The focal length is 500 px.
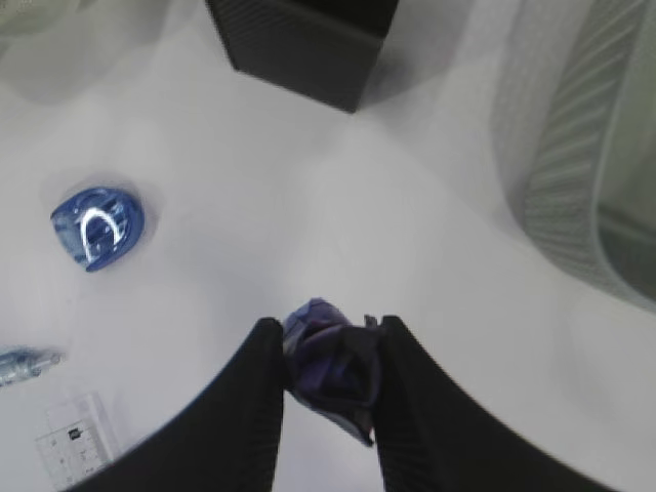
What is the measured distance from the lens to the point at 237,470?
6.7 centimetres

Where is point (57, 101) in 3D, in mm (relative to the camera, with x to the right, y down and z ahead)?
(-146, -67, 273)

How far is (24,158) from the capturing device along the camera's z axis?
10.72 inches

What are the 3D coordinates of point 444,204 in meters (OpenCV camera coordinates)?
(0.064, -0.012, 0.282)

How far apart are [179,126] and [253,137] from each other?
0.04 meters

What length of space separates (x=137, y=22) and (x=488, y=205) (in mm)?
217

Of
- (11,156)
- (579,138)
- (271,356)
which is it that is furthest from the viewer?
(11,156)

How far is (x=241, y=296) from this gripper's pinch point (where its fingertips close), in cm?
16.4

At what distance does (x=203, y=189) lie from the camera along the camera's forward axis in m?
0.28

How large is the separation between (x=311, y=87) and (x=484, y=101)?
100 mm

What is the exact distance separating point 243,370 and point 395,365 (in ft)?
0.09

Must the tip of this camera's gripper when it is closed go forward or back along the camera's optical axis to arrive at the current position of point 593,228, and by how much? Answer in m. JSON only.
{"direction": "forward", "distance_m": 0.071}

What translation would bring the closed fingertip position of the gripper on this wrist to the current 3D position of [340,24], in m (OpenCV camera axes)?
(0.005, -0.094, 0.051)

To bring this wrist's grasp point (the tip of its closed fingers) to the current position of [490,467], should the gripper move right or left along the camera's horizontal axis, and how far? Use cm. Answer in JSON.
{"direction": "right", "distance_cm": 2.1}

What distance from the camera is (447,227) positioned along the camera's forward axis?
0.926ft

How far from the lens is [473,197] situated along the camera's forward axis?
28.3 centimetres

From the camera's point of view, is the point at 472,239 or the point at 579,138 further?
the point at 472,239

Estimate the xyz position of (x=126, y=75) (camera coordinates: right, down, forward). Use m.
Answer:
(-0.110, -0.082, 0.274)

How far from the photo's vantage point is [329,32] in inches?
6.96

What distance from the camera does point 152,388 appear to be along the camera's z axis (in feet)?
0.90

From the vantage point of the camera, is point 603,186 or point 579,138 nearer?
point 579,138

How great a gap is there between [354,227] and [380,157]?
0.137 ft

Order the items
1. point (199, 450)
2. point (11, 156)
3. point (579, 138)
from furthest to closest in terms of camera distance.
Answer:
point (11, 156), point (579, 138), point (199, 450)

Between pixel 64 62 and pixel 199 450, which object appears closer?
pixel 199 450

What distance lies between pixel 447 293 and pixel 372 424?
0.18 metres

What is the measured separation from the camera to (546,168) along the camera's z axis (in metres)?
0.24

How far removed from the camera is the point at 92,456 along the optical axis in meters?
0.27
